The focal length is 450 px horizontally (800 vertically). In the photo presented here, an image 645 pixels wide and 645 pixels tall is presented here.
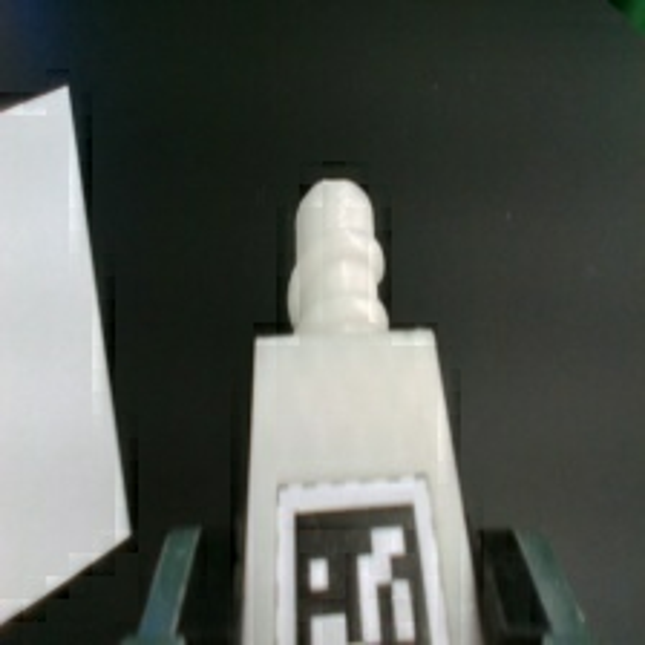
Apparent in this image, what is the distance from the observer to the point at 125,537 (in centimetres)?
11.1

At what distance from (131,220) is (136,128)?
0.104 feet

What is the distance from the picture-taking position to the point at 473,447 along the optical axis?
4.85 inches

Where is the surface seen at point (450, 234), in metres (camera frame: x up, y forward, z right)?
(0.016, 0.156, 0.042)

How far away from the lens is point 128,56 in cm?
19.6

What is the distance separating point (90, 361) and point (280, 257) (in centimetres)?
5.8

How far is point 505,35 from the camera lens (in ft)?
0.693

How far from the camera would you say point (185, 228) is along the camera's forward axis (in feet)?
0.504

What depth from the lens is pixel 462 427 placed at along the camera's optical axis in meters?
0.126

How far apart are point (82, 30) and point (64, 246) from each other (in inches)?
3.33

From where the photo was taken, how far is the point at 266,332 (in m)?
0.137

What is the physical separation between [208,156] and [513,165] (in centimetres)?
11.5

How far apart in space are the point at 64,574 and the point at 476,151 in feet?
0.505

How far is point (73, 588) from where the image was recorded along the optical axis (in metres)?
0.105

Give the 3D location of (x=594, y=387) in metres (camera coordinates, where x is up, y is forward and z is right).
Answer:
(-0.011, 0.132, 0.077)

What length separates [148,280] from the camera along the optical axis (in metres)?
0.144

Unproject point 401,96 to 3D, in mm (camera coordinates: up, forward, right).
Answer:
(52, 189, 31)

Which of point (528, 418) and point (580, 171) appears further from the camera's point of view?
point (580, 171)

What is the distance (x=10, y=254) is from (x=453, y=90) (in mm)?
167

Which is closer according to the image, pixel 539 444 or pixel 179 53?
pixel 539 444

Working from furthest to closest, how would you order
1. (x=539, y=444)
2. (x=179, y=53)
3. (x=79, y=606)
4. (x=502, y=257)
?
1. (x=179, y=53)
2. (x=502, y=257)
3. (x=539, y=444)
4. (x=79, y=606)

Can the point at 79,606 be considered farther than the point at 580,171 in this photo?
No

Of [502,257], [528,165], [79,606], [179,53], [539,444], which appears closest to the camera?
[79,606]
